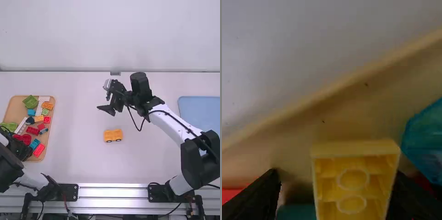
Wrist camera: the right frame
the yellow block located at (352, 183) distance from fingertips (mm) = 24
